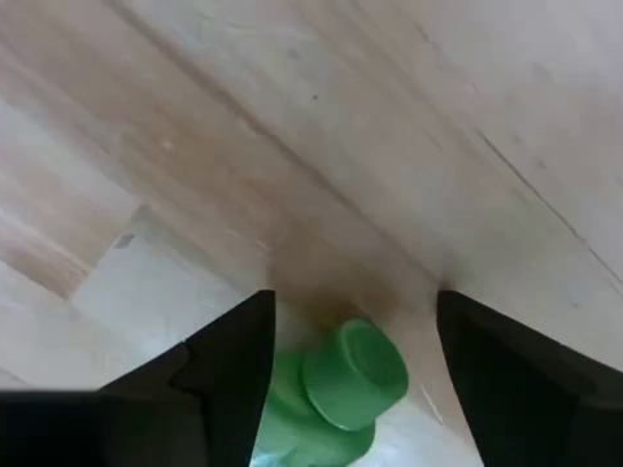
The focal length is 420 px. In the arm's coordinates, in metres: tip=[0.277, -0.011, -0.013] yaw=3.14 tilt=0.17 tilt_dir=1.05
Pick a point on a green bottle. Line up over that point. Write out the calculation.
Green bottle: pixel (339, 383)
Spot straight below the gripper: (359, 307)
Gap right in the picture ≈ -0.004 m
Gap up in the picture ≈ -0.008 m
Picture right, in the arm's axes = (cos(yaw), sin(yaw)) = (cos(3.14), sin(3.14)) = (-1.000, 0.002)
Picture up, in the arm's axes = (-sin(yaw), cos(yaw)) = (-0.002, -1.000)
Move = gap right × picture right + gap up × picture up = -0.004 × (-1.000, 0.002) + (-0.008) × (-0.002, -1.000) = (0.004, 0.008) m
Target = tip + move = (0.277, -0.011) + (0.004, 0.008) = (0.281, -0.003) m
Distance to move = √(0.004² + 0.008²) = 0.009 m
Already lined up (within 0.02 m)? 0.009 < 0.02, so yes
